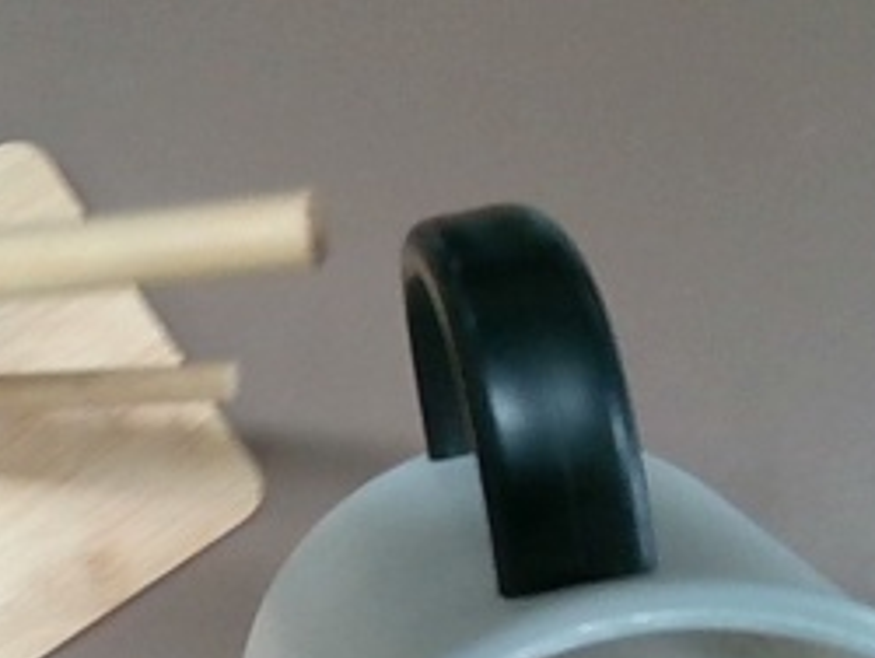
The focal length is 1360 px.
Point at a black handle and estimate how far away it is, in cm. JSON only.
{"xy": [516, 372], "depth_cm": 13.0}
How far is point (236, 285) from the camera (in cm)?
49.9
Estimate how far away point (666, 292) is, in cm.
52.0
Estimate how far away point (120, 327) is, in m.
0.485
